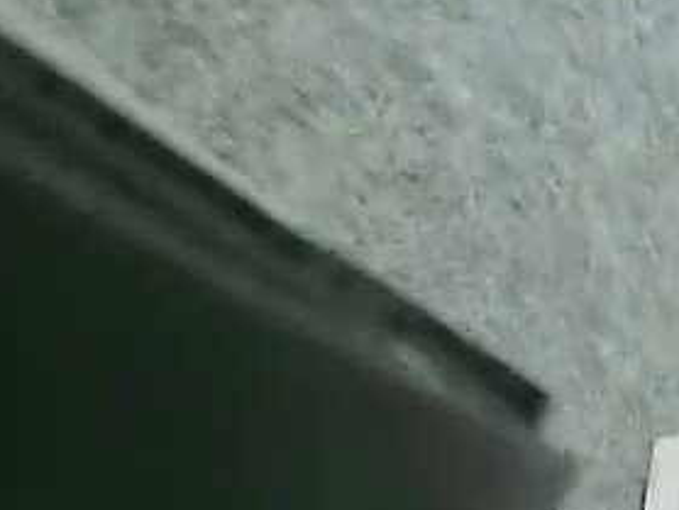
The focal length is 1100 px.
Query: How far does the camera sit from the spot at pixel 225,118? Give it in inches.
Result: 12.2 inches
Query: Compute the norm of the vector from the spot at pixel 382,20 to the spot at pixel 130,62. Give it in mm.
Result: 85 millimeters
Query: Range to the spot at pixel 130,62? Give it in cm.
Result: 30.0 centimeters
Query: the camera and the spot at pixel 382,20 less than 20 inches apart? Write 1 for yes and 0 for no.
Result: 1
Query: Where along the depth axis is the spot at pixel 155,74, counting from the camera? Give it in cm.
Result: 30.2 centimeters
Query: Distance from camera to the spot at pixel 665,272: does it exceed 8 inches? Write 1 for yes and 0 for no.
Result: 1
